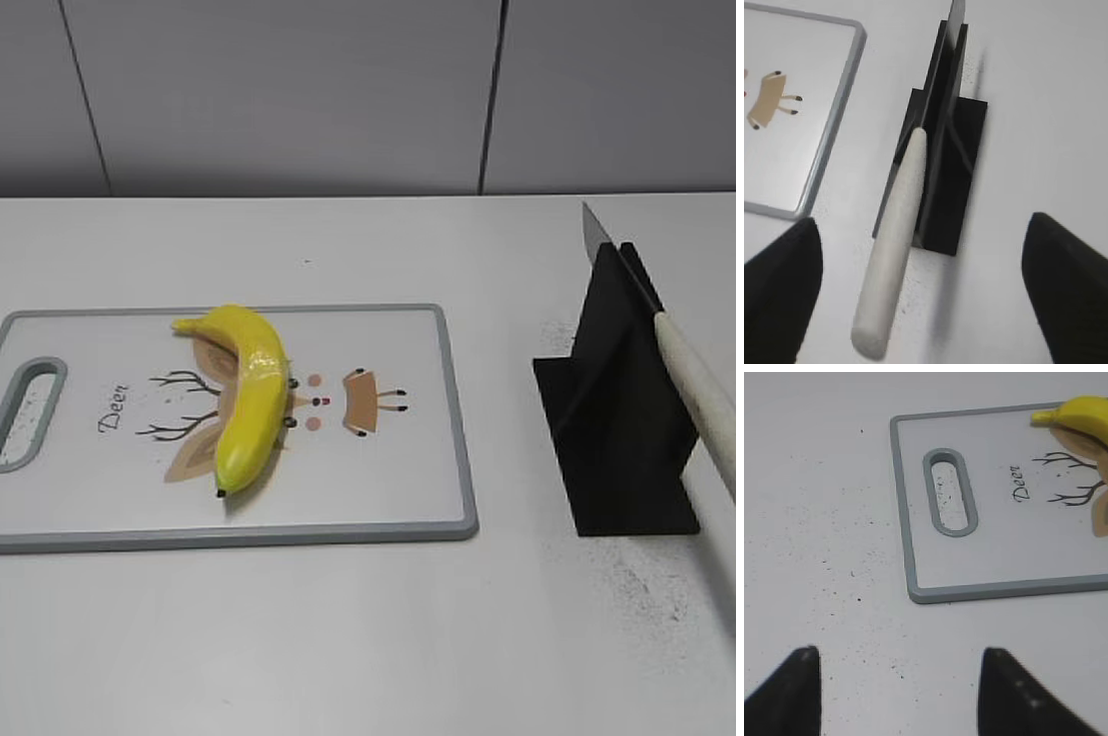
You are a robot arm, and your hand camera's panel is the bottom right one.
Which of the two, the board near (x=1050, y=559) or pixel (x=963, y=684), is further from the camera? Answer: The board near (x=1050, y=559), I'd say.
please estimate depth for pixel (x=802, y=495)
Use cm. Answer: Maybe 45.1 cm.
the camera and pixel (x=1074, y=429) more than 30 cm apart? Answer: Yep
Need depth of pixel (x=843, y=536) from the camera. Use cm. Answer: Roughly 42.2 cm from the viewpoint.
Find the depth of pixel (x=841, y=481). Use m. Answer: 0.462 m or so.
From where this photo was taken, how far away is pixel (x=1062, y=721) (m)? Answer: I'd say 0.087 m.
